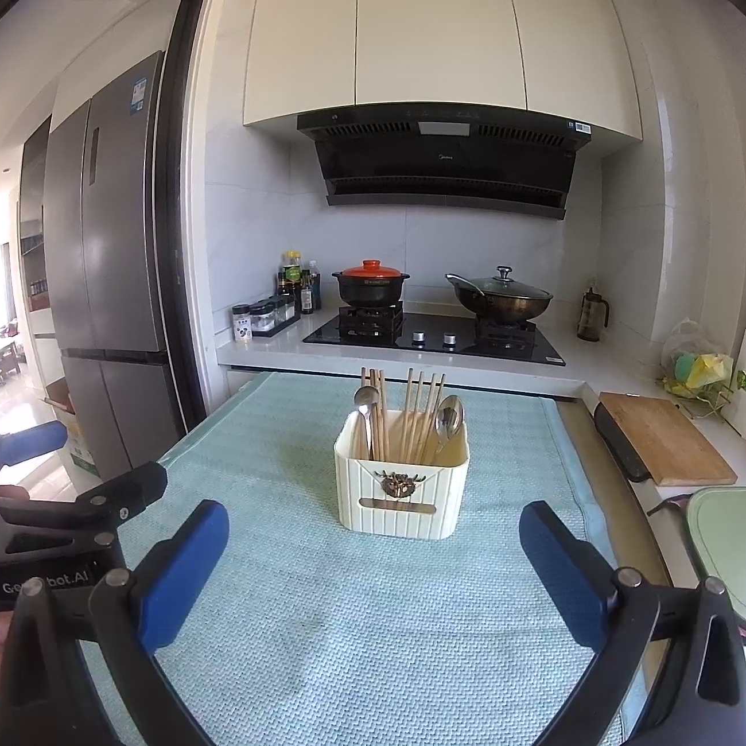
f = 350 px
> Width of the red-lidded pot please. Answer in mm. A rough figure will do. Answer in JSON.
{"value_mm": 200}
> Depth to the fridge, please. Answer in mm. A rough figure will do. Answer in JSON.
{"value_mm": 1018}
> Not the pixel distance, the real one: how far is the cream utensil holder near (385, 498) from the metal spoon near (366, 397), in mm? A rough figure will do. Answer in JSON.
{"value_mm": 144}
